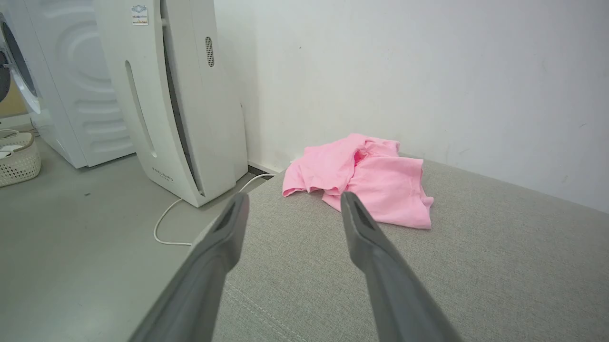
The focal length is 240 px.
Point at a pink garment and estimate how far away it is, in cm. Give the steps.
Position in the image: (356, 164)
Edges: (292, 163), (422, 188)
Size in pixels = sqrt((422 - 292)^2 + (188 - 163)^2) = 132 px
True size ≈ 22.6 cm
Distance from the camera = focal length * true size / size in pixels = 240 * 22.6 / 132 = 41.1 cm
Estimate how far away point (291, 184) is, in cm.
41.0
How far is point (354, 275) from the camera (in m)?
0.268
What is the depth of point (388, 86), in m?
0.674
